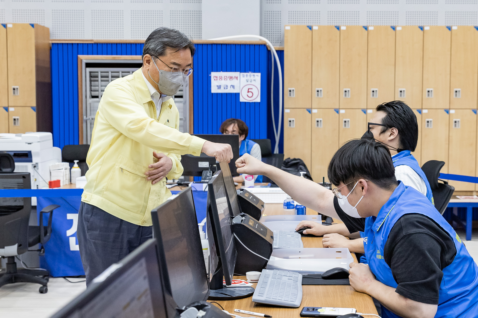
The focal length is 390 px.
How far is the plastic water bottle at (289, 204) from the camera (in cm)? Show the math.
Edges: (288, 196), (288, 214)
Real span ≈ 13.8 cm
Span in the image = 214 - 196 = 18 px
Depth = focal length × real span / span in the image = 390 × 13.8 / 18 = 299.0 cm
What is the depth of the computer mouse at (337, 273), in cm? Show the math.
Edges: (321, 275), (349, 273)
Real span ≈ 11.0 cm
Span in the image = √((349 - 321)² + (275 - 273)²) = 28 px
Depth = focal length × real span / span in the image = 390 × 11.0 / 28 = 153.2 cm
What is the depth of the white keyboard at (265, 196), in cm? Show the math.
Edges: (246, 188), (290, 196)
Real span ≈ 37.3 cm
Span in the image = √((290 - 246)² + (196 - 188)²) = 45 px
Depth = focal length × real span / span in the image = 390 × 37.3 / 45 = 323.3 cm
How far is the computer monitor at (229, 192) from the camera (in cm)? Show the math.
Edges: (224, 161), (236, 214)
Real span ≈ 25.1 cm
Span in the image = √((236 - 224)² + (214 - 161)²) = 54 px
Depth = focal length × real span / span in the image = 390 × 25.1 / 54 = 181.3 cm
